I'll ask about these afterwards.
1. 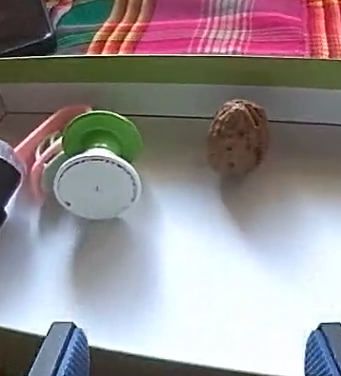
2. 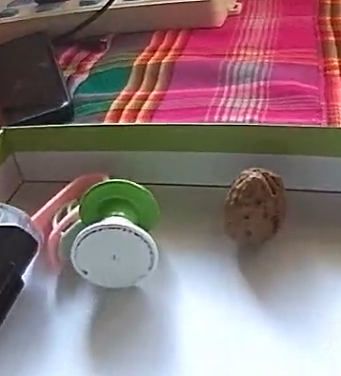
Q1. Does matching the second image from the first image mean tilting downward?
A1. No.

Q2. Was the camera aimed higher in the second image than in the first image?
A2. Yes.

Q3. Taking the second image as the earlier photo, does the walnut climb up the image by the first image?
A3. Yes.

